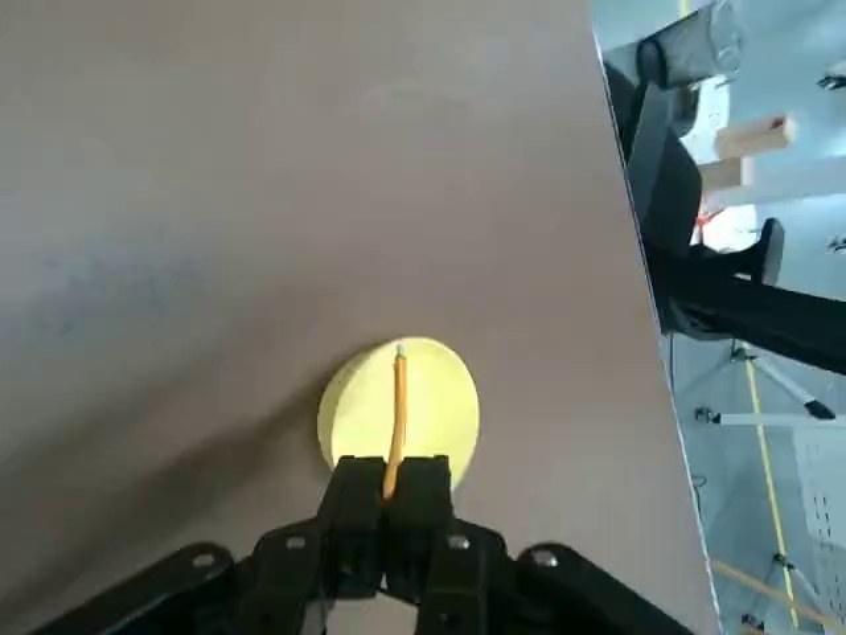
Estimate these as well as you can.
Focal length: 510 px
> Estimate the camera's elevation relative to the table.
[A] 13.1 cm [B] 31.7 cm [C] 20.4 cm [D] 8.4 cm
B
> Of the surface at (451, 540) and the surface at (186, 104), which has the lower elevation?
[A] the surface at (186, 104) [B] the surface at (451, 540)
A
